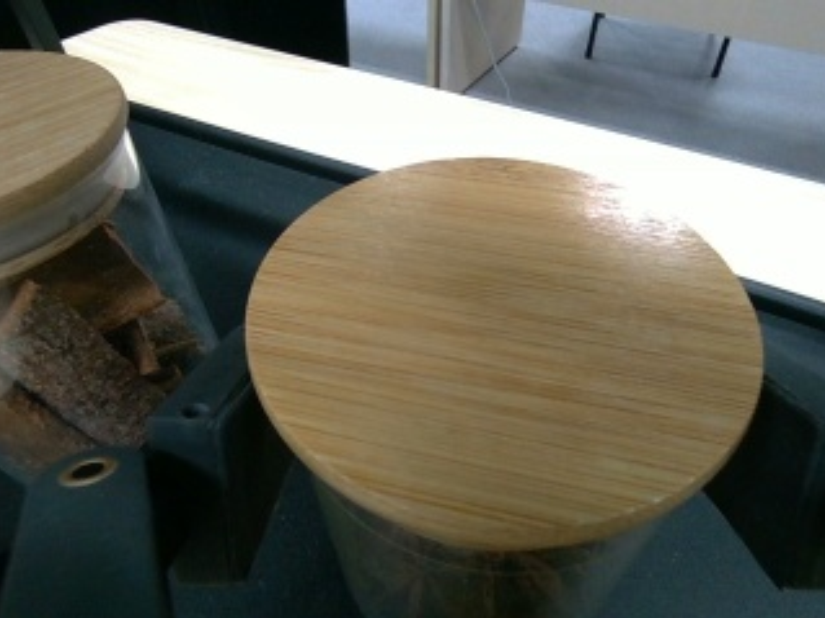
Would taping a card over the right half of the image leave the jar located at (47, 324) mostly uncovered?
Yes.
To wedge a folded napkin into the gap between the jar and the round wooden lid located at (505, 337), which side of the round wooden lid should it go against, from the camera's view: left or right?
Left.
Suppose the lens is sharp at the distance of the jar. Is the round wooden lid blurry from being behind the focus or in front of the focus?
In front of the focus.
